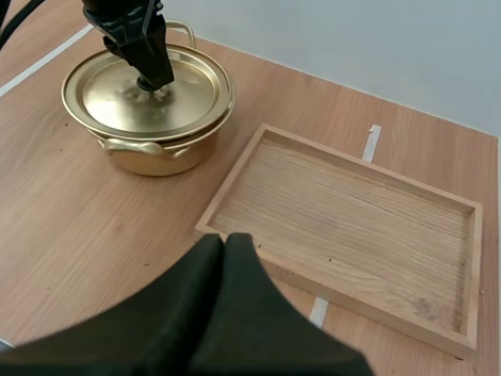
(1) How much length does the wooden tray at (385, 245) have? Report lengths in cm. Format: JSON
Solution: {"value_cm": 25.8}
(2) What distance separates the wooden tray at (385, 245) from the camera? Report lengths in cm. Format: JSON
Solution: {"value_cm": 40.9}
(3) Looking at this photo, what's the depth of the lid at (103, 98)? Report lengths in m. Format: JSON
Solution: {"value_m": 0.416}
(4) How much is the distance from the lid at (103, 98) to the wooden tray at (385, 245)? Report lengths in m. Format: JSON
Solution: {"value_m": 0.318}
